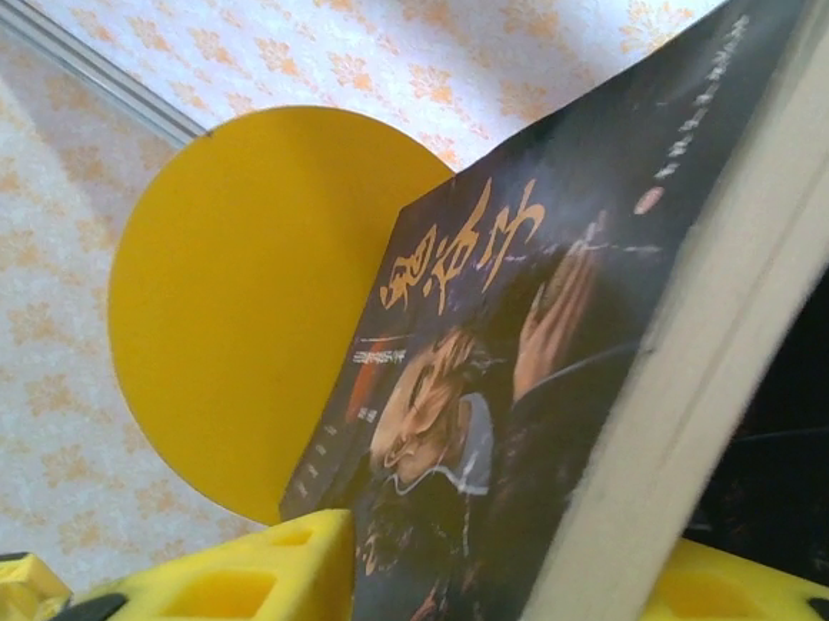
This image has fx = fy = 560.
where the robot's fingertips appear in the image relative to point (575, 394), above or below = below
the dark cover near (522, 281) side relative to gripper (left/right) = right
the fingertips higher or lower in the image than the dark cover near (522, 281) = lower
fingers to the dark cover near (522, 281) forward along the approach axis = 4 cm
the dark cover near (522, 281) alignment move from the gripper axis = 1 cm to the right, then 3 cm up
